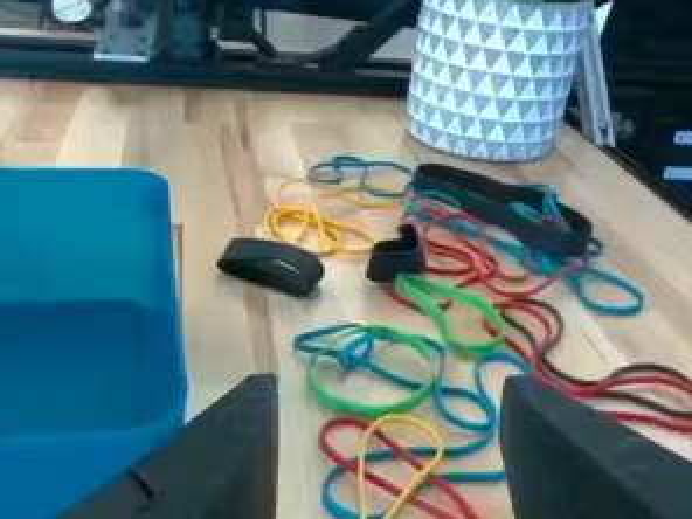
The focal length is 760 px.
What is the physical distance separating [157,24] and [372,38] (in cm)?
18.9

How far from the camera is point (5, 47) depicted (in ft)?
2.148

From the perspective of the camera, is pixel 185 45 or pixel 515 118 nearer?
pixel 515 118

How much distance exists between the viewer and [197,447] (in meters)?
0.079

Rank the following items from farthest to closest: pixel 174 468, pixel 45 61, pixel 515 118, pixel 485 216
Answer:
pixel 45 61 > pixel 515 118 > pixel 485 216 > pixel 174 468

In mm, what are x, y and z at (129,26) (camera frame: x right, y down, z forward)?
(-187, -200, 649)

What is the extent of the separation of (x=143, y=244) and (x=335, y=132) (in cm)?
28.5

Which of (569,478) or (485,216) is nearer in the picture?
(569,478)

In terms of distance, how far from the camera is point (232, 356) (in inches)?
13.01

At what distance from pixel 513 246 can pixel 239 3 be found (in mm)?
377

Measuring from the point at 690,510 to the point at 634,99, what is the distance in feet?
2.404

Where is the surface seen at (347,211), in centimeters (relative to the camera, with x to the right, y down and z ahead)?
(0.0, -3.0, 47.2)

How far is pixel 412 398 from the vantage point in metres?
0.308

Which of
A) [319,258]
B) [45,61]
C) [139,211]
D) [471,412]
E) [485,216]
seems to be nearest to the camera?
[471,412]

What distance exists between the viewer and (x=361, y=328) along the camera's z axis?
346mm

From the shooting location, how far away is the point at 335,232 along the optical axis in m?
0.443

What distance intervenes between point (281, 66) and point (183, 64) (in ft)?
0.281

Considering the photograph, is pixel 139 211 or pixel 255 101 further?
pixel 255 101

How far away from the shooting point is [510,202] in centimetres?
47.3

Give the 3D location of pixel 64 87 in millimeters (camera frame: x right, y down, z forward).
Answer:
(-231, -141, 616)

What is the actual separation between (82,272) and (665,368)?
0.269m

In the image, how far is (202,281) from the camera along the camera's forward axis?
1.256 ft

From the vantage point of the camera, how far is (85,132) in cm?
54.2
